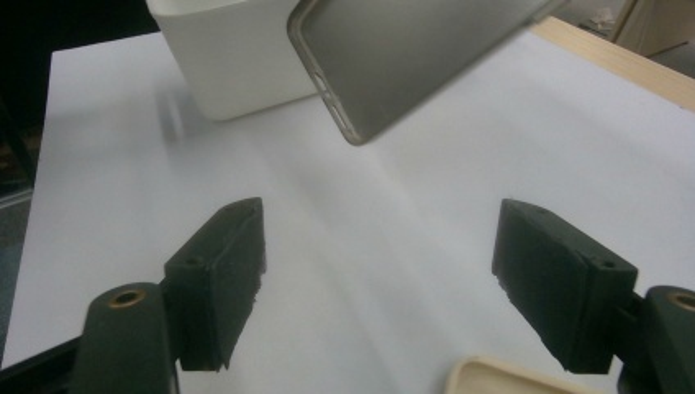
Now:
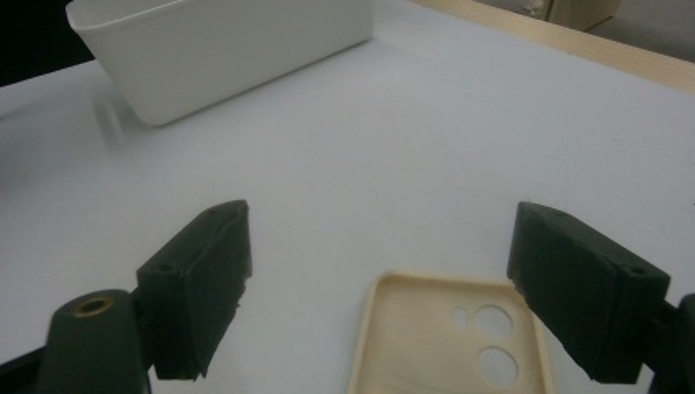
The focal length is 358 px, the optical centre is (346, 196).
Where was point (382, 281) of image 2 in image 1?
[461, 361]
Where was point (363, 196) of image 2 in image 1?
[438, 246]
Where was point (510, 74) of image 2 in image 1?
[608, 122]
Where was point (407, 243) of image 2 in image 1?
[487, 315]
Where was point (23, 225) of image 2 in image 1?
[75, 214]
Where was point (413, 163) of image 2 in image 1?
[496, 215]
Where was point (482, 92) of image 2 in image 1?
[576, 140]
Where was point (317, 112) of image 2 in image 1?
[389, 133]
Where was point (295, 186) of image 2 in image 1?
[363, 220]
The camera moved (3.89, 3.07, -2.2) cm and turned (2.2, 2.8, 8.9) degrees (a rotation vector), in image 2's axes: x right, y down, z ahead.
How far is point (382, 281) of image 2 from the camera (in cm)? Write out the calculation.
Same point in image 1: (461, 361)
Lens distortion: small
Without the rotation = (461, 361) rotated by (-2.2, -2.8, -8.9) degrees = (469, 356)
Shift in x = 469 - 382 = 87 px
Pixels from centre = 469 - 346 = 123 px
Depth = (focal length * move right - pixels from centre * move ahead) / shift = (358 * 3.89 - 123 * (-2.2)) / 87 = (1392.62 - (-270.6)) / 87 = 1663.22 / 87 = 19.1 cm
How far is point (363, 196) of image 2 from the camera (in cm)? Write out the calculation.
Same point in image 1: (438, 246)
Lens distortion: small
Without the rotation = (438, 246) rotated by (-2.2, -2.8, -8.9) degrees = (428, 246)
Shift in x = 428 - 363 = 65 px
Pixels from centre = 428 - 346 = 82 px
Depth = (focal length * move right - pixels from centre * move ahead) / shift = (358 * 3.89 - 82 * (-2.2)) / 65 = (1392.62 - (-180.4)) / 65 = 1573.02 / 65 = 24.2 cm
